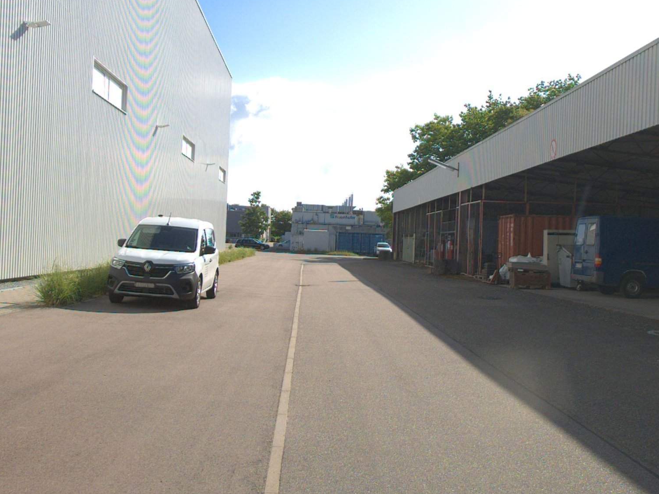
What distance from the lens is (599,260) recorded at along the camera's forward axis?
20.3 m

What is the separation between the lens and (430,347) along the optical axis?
10.3 m

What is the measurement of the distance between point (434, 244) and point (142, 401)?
36.9 metres

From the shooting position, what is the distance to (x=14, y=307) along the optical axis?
41.2ft

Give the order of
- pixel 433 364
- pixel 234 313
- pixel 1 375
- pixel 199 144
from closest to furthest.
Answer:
1. pixel 1 375
2. pixel 433 364
3. pixel 234 313
4. pixel 199 144

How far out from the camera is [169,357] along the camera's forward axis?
28.4 ft

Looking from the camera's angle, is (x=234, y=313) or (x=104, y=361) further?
(x=234, y=313)

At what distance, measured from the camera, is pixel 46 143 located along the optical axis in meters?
18.5

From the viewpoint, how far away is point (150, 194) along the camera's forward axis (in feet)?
101

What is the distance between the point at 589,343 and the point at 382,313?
5.03 metres

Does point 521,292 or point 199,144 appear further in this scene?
point 199,144

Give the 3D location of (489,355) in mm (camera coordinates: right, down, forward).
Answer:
(2150, 1394, 9517)

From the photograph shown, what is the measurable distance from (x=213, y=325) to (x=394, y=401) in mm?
5875

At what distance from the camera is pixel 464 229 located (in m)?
34.2

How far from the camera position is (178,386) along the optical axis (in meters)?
7.18

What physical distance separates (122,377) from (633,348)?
23.6 ft

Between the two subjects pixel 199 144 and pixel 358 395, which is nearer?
pixel 358 395

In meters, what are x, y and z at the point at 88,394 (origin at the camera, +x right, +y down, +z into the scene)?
(-2.26, 1.32, 6.62)

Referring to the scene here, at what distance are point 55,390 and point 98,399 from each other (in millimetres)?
471

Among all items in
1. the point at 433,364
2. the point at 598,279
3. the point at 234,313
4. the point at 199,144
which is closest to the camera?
the point at 433,364

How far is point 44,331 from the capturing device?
398 inches

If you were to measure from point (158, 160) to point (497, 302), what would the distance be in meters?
19.4

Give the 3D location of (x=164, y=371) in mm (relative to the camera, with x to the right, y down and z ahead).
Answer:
(-1878, 1341, 8007)
